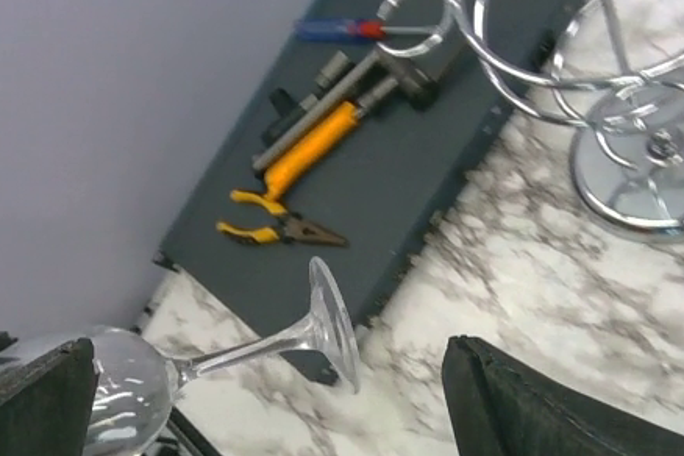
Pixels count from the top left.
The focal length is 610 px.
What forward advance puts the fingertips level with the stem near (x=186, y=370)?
To be level with the stem near (x=186, y=370), the gripper must still advance 7.3 centimetres.
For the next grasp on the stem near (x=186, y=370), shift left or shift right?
The stem near (x=186, y=370) is positioned to the gripper's left.
